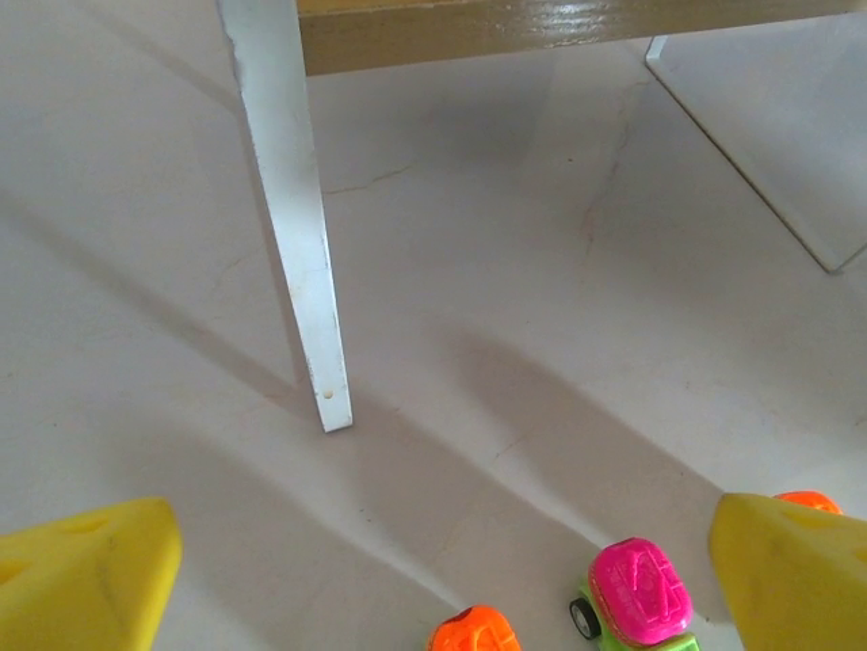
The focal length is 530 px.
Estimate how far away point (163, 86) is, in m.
0.32
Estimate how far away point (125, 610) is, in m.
0.08
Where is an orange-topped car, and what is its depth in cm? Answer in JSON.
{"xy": [480, 629], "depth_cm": 15.1}
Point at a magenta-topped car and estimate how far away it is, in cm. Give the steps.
Pixel: (633, 604)
Endpoints: (580, 594), (688, 594)
Apparent size = 688 − 580 = 108 px
Physical size ≈ 3.5 cm
Distance = focal length × physical size ÷ apparent size = 530 × 3.5 ÷ 108 = 17.2 cm
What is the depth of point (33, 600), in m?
0.06
